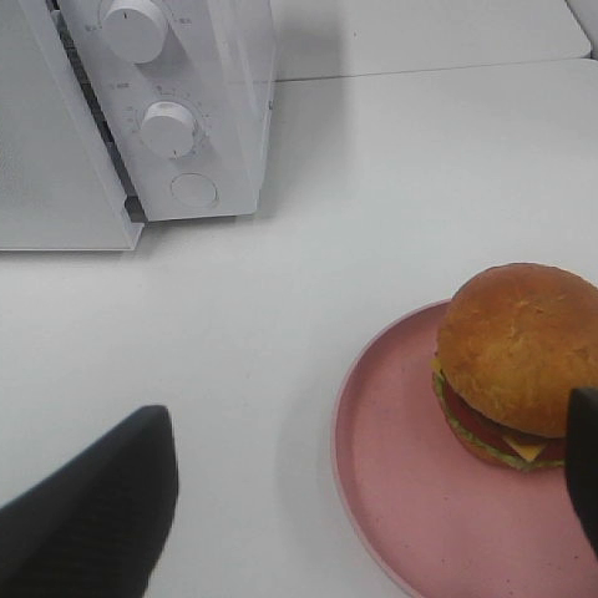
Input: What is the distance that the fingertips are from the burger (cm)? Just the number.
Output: 20.8
